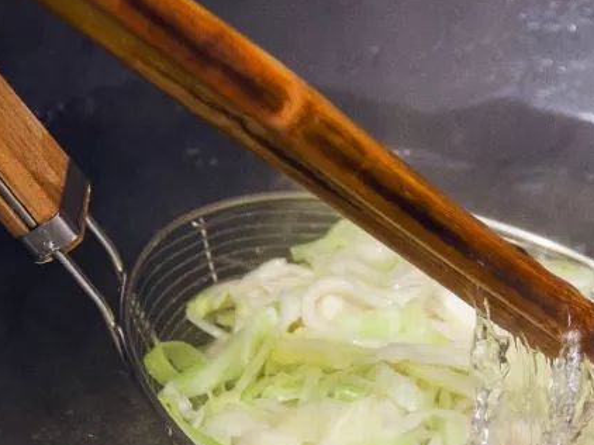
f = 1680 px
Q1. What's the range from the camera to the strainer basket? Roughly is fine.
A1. 475 mm

